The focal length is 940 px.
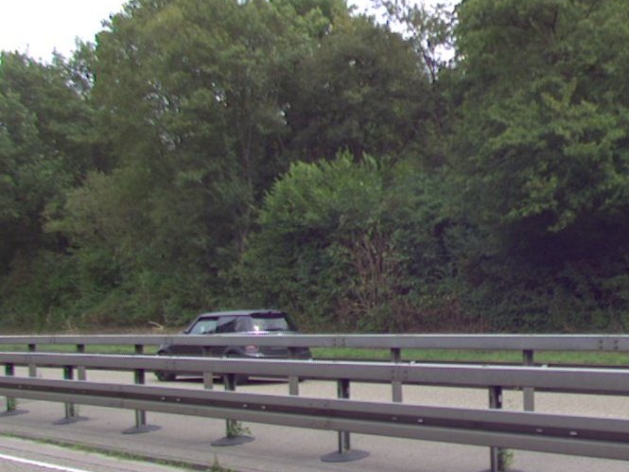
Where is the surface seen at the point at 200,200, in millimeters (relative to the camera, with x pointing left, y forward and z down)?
(4914, 43478, -1518)

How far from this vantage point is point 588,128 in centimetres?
2433

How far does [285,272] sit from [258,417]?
28379 mm

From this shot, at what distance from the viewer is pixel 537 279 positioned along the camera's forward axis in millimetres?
28641

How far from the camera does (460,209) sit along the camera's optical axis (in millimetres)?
33728

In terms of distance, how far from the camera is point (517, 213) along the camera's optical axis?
1077 inches

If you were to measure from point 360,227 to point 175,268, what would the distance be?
17.7 meters

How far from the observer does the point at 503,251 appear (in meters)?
29.2

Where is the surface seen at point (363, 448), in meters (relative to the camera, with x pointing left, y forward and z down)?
(-0.52, 9.88, 2.19)

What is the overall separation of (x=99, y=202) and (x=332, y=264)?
60.9 feet

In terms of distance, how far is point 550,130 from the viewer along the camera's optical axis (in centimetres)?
2485

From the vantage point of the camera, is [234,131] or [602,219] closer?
[602,219]

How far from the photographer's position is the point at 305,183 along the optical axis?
37.3m

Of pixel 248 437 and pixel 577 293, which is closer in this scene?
pixel 248 437

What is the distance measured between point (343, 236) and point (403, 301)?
3.82 m

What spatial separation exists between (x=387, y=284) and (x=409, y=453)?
23930mm

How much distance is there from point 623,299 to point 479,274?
5.27 meters

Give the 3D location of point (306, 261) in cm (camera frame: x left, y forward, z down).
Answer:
(23, 3733, 99)

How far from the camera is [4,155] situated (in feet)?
180

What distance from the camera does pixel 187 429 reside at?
12.5 m

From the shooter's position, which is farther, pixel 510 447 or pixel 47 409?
pixel 47 409

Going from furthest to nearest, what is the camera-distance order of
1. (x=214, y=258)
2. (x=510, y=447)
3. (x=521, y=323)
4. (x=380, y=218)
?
(x=214, y=258), (x=380, y=218), (x=521, y=323), (x=510, y=447)

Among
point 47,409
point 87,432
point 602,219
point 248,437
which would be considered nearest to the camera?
point 248,437
